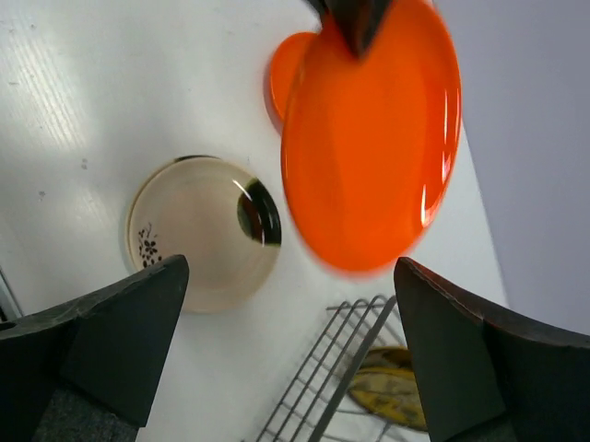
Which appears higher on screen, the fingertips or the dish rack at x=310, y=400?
The fingertips.
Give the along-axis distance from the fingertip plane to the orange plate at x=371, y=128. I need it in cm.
9 centimetres.
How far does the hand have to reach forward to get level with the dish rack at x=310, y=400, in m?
0.03 metres.
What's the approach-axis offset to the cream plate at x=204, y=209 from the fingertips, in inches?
6 inches.
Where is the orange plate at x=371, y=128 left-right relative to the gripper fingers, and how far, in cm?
4 centimetres right.
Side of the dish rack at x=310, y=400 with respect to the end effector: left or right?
Right.
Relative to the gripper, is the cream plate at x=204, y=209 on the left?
Yes.
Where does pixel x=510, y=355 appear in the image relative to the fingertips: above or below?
Below.
